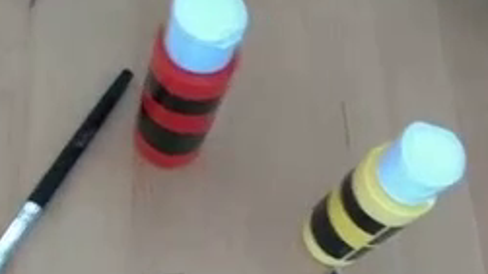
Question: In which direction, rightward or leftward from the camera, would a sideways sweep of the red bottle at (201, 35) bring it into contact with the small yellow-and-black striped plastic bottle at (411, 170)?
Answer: rightward

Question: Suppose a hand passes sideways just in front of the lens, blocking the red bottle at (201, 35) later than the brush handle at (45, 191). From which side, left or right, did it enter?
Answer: left

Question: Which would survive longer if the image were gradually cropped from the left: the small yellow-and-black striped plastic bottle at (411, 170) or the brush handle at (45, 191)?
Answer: the small yellow-and-black striped plastic bottle

